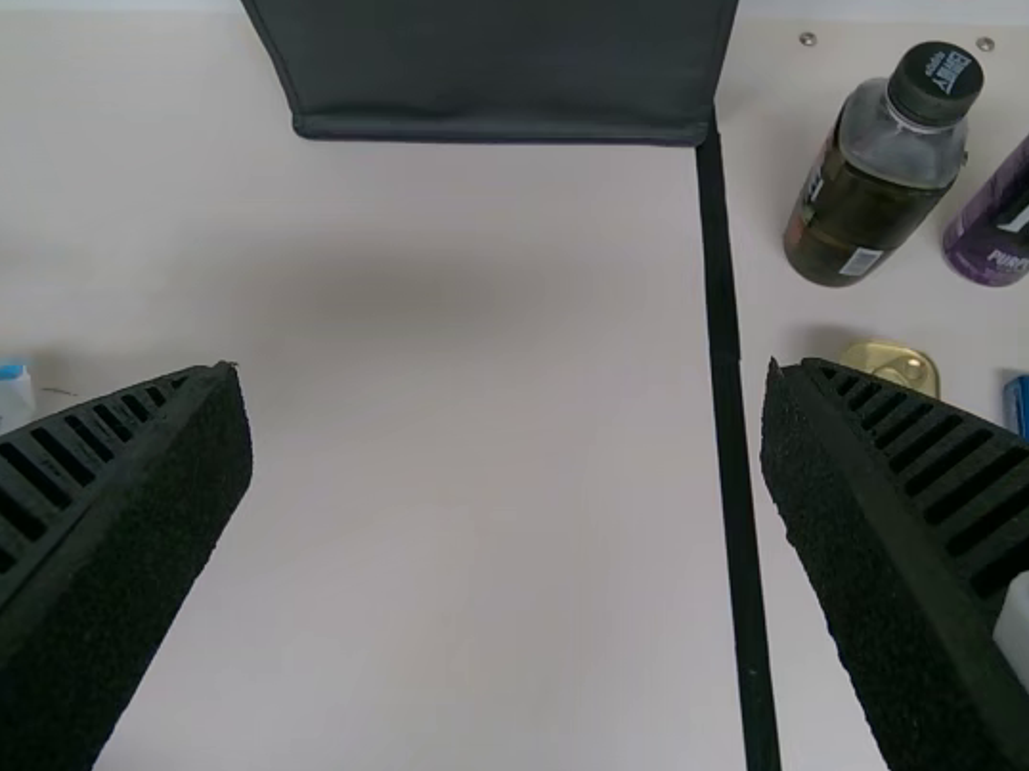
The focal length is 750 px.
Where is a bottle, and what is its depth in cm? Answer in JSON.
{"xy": [892, 154], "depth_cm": 38.4}
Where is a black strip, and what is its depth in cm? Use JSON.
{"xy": [714, 209], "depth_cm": 52.3}
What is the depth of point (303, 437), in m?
0.45
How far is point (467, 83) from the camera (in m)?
0.50
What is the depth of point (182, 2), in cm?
58.8
